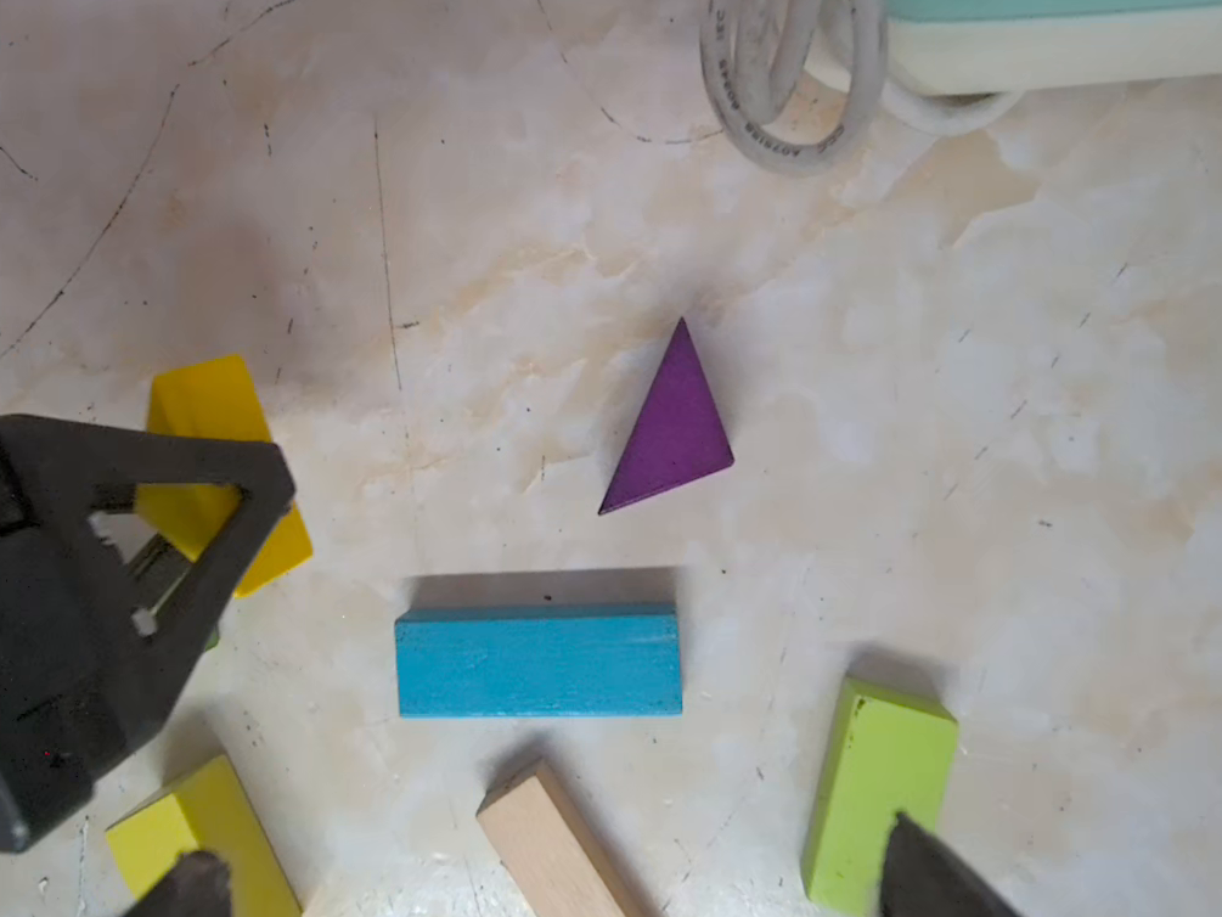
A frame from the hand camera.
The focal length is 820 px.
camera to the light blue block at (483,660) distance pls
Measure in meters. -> 0.26 meters
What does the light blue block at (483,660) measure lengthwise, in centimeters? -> 9 centimeters
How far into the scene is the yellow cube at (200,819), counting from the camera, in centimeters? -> 26 centimeters
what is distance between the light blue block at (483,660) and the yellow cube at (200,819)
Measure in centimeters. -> 10 centimeters
